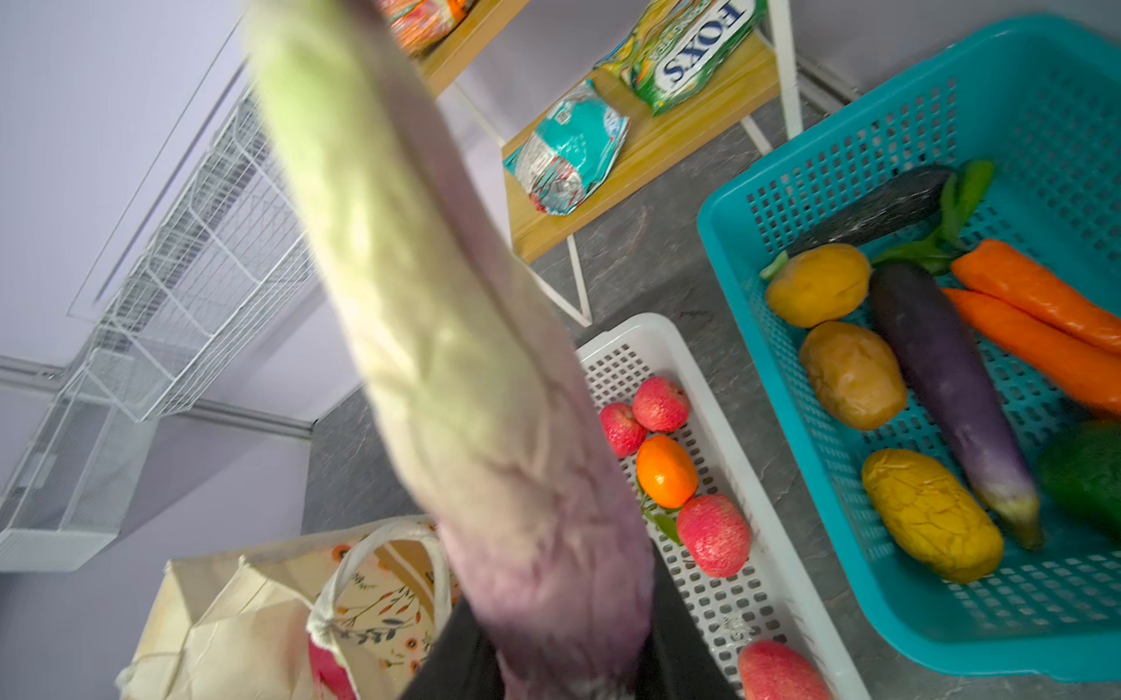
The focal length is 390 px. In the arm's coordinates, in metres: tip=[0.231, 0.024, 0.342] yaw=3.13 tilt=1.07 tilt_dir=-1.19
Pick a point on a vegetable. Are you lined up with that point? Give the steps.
Vegetable: at (916, 319)
Going straight down, the gripper lands at: (764, 555)
Error right in the image ~ 0.135 m
Error up in the image ~ 0.151 m
Image right, in the arm's axes = (cos(yaw), sin(yaw)) = (cos(3.13), sin(3.13)) = (-1.000, 0.012)
Image up, in the arm's axes = (-sin(yaw), cos(yaw)) = (-0.012, -1.000)
Move = error right * image right + error up * image up = 0.135 * (-1.000, 0.012) + 0.151 * (-0.012, -1.000) = (-0.137, -0.149) m
Goal = tip + move = (0.231, 0.024) + (-0.137, -0.149) = (0.094, -0.125) m
Distance to move = sqrt((-0.137)**2 + (-0.149)**2) = 0.202 m
Lined up (within 0.02 m)? 0.202 >= 0.02, so no
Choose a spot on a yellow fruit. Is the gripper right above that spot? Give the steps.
Yellow fruit: at (819, 287)
Going straight down, the gripper lands at: (764, 555)
Error right in the image ~ 0.081 m
Error up in the image ~ 0.192 m
Image right, in the arm's axes = (cos(yaw), sin(yaw)) = (cos(3.13), sin(3.13)) = (-1.000, 0.012)
Image up, in the arm's axes = (-sin(yaw), cos(yaw)) = (-0.012, -1.000)
Move = error right * image right + error up * image up = 0.081 * (-1.000, 0.012) + 0.192 * (-0.012, -1.000) = (-0.083, -0.191) m
Goal = tip + move = (0.231, 0.024) + (-0.083, -0.191) = (0.148, -0.167) m
Distance to move = sqrt((-0.083)**2 + (-0.191)**2) = 0.208 m
Lined up (within 0.02 m)? 0.208 >= 0.02, so no
